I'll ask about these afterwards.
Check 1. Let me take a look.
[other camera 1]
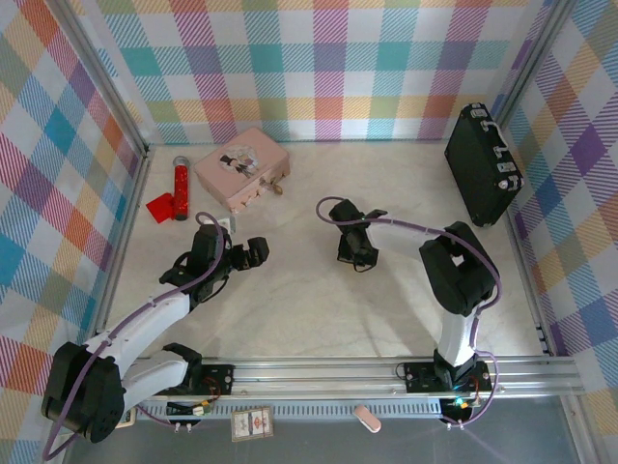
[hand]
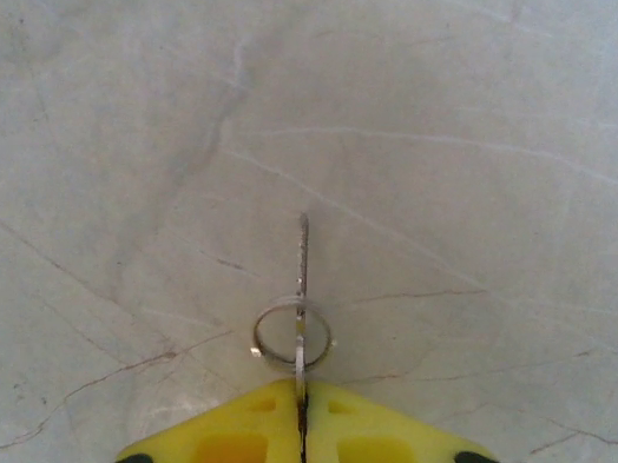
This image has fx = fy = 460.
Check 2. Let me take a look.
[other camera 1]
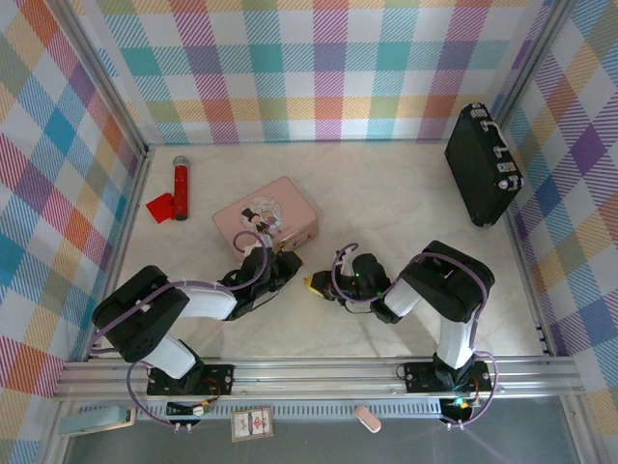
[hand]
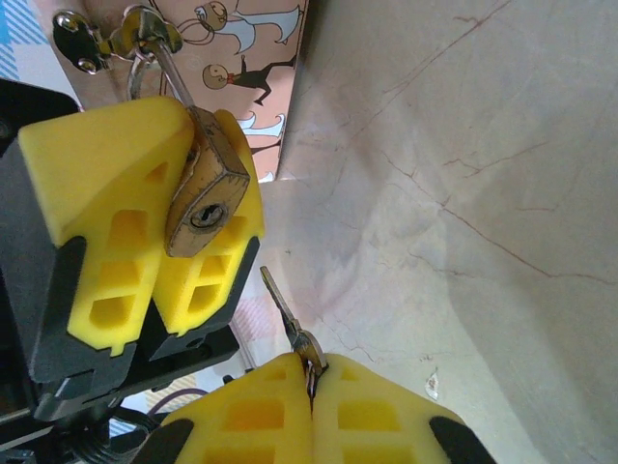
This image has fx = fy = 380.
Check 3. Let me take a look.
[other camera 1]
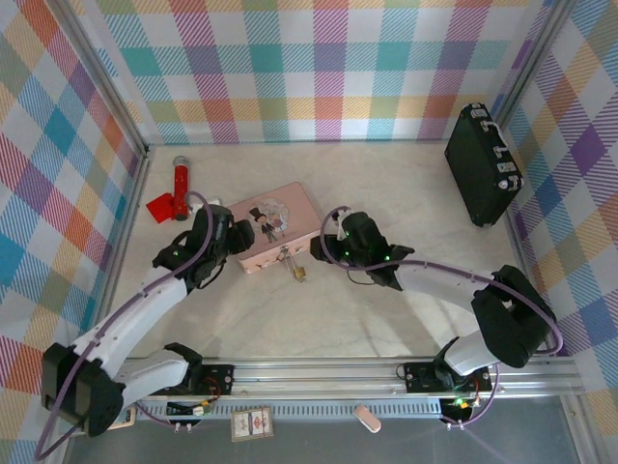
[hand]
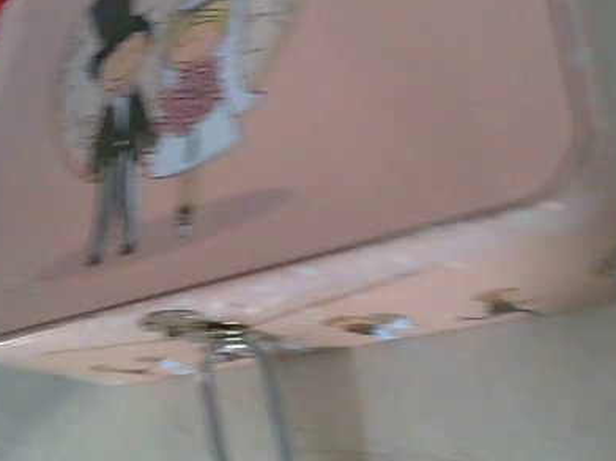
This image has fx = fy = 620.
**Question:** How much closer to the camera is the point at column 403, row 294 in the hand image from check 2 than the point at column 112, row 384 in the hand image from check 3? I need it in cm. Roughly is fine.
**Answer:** 18 cm

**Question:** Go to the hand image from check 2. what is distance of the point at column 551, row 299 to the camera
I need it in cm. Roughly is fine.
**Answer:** roughly 7 cm

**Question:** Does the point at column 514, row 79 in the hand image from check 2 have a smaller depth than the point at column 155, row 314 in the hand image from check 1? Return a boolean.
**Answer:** true

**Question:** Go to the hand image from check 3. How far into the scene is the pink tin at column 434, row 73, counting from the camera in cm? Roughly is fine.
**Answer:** roughly 15 cm

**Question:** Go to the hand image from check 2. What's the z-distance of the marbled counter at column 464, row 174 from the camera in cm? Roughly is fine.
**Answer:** roughly 9 cm

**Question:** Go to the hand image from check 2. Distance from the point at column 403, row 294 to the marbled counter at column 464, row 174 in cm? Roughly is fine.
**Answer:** roughly 4 cm

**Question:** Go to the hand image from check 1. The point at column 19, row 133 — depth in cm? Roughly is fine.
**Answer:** roughly 8 cm

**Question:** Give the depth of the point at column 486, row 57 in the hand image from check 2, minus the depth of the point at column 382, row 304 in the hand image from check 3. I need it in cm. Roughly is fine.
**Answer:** -10 cm

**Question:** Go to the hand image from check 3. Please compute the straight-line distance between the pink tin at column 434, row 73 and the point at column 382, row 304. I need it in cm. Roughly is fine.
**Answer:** roughly 7 cm

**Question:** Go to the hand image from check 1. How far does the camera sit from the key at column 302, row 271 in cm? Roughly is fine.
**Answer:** roughly 9 cm

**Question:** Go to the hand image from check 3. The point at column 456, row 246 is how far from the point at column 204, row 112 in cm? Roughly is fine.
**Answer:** roughly 9 cm

